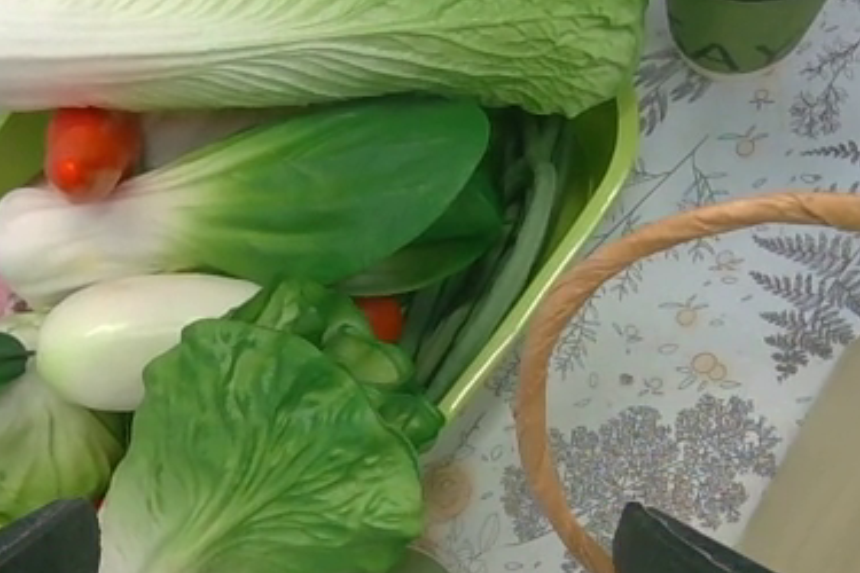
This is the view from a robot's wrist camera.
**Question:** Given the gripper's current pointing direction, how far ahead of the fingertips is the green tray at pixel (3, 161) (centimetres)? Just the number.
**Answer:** 31.8

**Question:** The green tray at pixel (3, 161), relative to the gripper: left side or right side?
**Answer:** left

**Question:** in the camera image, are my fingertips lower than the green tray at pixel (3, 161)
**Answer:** yes

